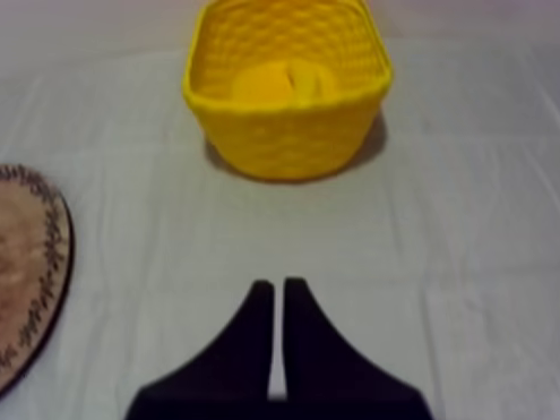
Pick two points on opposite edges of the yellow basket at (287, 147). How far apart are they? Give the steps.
Actual size ≈ 16.8 cm
Edge pixels: (182, 90), (387, 90)
Apparent size = 387 - 182 = 205 px
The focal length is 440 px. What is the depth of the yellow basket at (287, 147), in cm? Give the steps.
Distance from the camera = focal length · actual size / apparent size = 440 · 16.8 / 205 = 36.1 cm
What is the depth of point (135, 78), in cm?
53.1
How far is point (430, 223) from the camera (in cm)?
39.0
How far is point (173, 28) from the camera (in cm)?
54.8
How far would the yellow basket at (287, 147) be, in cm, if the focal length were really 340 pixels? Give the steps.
Distance from the camera = focal length · actual size / apparent size = 340 · 16.8 / 205 = 27.9 cm
